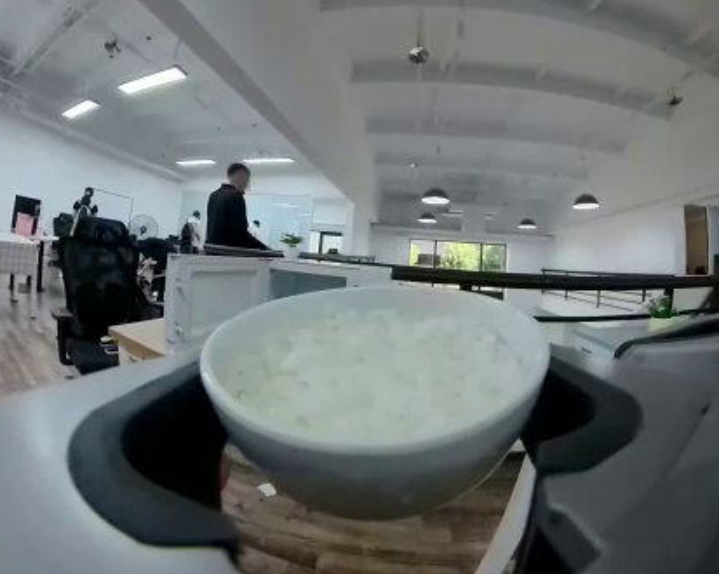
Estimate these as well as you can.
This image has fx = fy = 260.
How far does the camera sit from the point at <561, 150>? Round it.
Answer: About 393 centimetres
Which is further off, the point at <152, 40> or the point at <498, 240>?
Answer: The point at <498, 240>
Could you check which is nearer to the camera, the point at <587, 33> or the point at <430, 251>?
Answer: The point at <587, 33>
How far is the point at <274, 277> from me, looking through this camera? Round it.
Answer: About 94 centimetres
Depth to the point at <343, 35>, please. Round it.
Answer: About 224 centimetres
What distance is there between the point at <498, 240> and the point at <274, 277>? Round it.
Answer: About 670 centimetres
